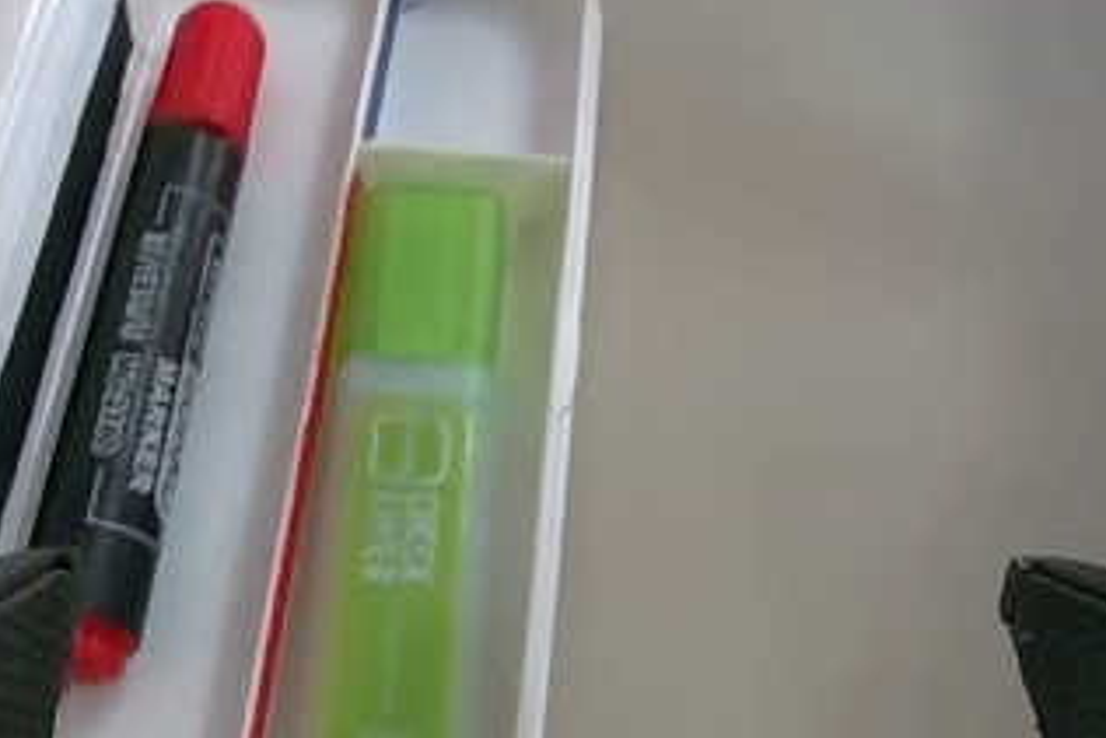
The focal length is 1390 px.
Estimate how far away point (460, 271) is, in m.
0.219
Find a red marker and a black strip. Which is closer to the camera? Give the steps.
Red marker: pixel (117, 470), depth ≈ 19.9 cm
Black strip: pixel (68, 218), depth ≈ 23.0 cm
Compare the depths: 19.9 < 23.0
Closer to the camera: red marker
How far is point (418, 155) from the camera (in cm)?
22.8
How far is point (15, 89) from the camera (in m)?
0.226
